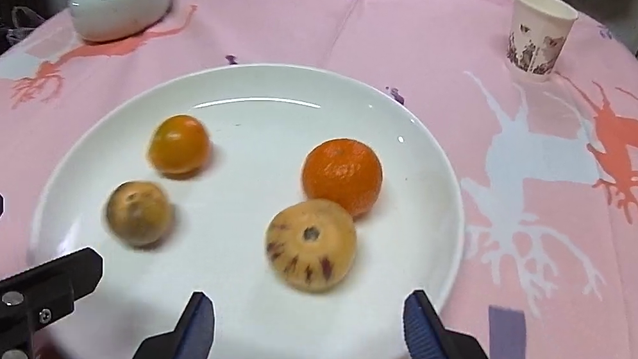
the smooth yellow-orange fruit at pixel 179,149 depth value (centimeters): 24
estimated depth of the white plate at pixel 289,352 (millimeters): 182
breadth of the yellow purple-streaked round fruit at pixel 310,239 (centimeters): 4
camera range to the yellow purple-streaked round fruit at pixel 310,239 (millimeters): 188
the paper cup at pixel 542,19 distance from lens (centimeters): 30
